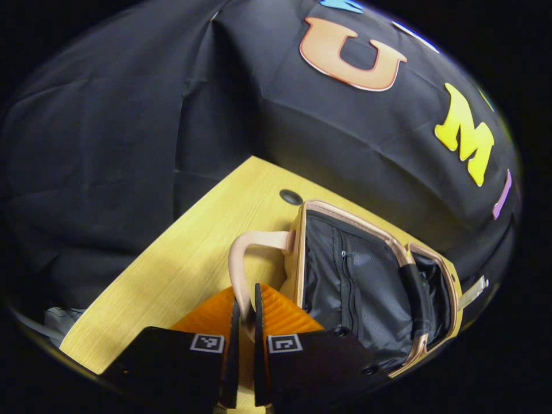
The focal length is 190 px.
Give me the range from the camera to pixel column 156, row 254. Roughly is fine. Use a full sentence. Answer: The distance from the camera to pixel column 156, row 254 is 15 cm.
Give me the range from the camera to pixel column 243, row 287. Roughly is fine. Use a full sentence. Answer: The distance from the camera to pixel column 243, row 287 is 11 cm.
Give me the range from the camera to pixel column 184, row 122. Roughly is fine. Use a full sentence. Answer: The distance from the camera to pixel column 184, row 122 is 42 cm.
Give me the range from the camera to pixel column 187, row 176. Roughly is fine. Use a full sentence. Answer: The distance from the camera to pixel column 187, row 176 is 54 cm.
Give me the range from the camera to pixel column 321, row 79. Roughly is fine. Use a full sentence. Answer: The distance from the camera to pixel column 321, row 79 is 34 cm.
